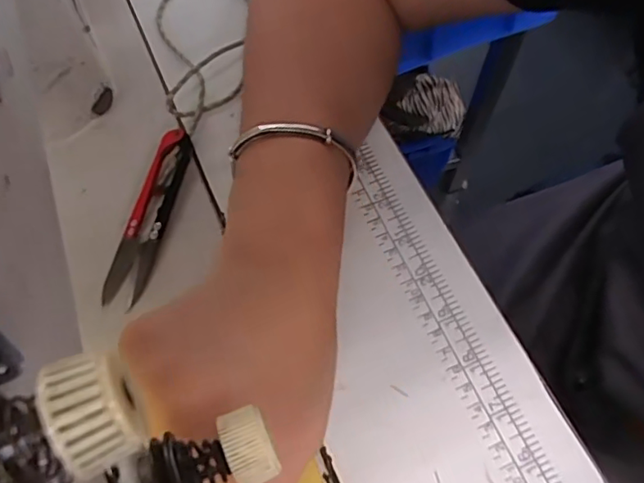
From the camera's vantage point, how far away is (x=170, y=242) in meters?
0.312

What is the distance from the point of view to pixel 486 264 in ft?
1.487

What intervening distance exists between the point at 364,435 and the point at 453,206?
2.969ft

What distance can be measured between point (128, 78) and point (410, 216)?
0.656 ft

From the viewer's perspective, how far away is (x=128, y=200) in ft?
1.096

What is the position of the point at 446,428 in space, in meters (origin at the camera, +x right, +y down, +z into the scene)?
(0.060, 0.089, 0.272)

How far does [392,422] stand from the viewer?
0.900ft

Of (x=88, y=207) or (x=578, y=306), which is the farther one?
(x=578, y=306)

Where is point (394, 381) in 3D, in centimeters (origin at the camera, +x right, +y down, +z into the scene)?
(3.6, 7.0, 28.3)

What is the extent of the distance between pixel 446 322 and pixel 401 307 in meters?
0.024

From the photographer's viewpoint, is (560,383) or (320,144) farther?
(560,383)

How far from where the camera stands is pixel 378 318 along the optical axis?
297 mm

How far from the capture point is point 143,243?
310 mm

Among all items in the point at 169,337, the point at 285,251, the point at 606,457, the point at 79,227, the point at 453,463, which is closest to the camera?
the point at 169,337

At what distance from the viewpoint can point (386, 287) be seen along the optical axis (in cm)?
30.3

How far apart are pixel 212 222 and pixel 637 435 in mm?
349

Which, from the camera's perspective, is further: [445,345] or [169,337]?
[445,345]

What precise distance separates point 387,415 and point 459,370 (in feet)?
0.139

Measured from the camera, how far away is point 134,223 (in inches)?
12.44

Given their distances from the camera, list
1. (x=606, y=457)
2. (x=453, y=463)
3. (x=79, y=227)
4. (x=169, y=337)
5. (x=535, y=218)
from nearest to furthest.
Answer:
1. (x=169, y=337)
2. (x=453, y=463)
3. (x=79, y=227)
4. (x=606, y=457)
5. (x=535, y=218)

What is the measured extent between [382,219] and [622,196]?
10.01 inches

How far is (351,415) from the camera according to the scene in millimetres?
277

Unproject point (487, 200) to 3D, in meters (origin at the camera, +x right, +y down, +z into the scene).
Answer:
(0.335, -0.084, 1.156)
